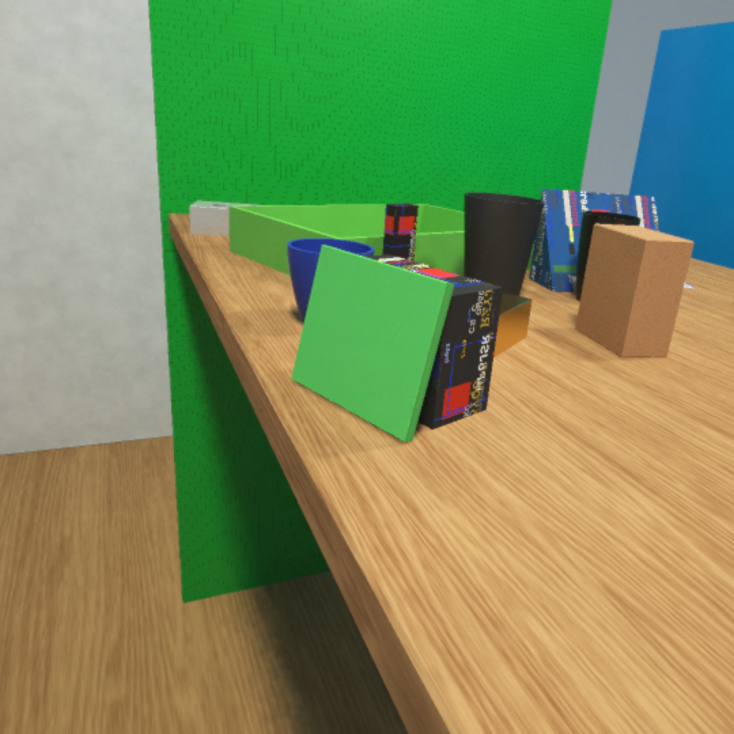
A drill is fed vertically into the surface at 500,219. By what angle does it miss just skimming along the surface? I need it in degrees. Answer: 7 degrees
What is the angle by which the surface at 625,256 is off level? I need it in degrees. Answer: 90 degrees
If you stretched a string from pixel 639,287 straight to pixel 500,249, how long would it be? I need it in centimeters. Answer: 15.0 centimetres
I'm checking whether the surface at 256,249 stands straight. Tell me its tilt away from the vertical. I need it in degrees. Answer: 0 degrees
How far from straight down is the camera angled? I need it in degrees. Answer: 69 degrees
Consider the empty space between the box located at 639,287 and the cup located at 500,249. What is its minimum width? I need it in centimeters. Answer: 7.2 centimetres
